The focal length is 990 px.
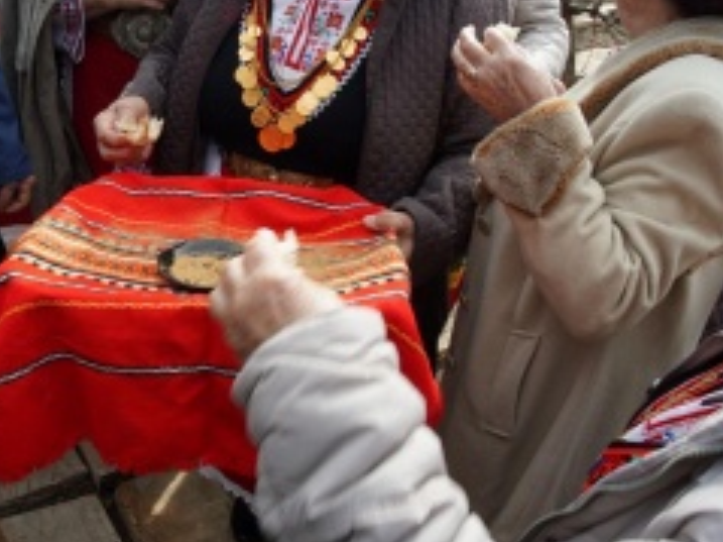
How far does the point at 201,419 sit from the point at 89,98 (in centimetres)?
201

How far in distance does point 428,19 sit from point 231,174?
1.97 feet

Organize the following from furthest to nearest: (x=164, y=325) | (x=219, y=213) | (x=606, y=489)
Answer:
(x=219, y=213) > (x=164, y=325) > (x=606, y=489)

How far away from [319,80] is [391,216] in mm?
439

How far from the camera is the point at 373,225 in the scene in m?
2.19

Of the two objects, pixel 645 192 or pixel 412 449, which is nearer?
pixel 412 449

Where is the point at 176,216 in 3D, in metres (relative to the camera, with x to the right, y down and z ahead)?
(-0.40, -0.12, 2.16)

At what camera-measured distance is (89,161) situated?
3.65 m

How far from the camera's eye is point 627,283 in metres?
2.01

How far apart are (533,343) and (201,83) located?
3.34ft

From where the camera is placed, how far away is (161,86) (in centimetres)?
263

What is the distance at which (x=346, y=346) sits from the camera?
1.16 metres

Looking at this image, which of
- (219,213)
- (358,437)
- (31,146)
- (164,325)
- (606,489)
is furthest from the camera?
(31,146)

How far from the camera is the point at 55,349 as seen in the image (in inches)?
70.3

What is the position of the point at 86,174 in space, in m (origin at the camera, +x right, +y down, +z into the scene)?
(-1.04, -0.37, 3.67)

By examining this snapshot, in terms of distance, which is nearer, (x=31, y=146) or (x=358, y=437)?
(x=358, y=437)

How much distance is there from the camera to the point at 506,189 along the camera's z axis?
199 cm

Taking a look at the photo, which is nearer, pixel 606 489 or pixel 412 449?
pixel 412 449

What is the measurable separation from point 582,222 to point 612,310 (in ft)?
0.59

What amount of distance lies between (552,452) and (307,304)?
1210 mm

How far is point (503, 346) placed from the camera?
232cm

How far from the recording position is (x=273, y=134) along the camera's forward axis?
2440 mm

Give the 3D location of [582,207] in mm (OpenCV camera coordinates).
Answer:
(384, -119, 1971)
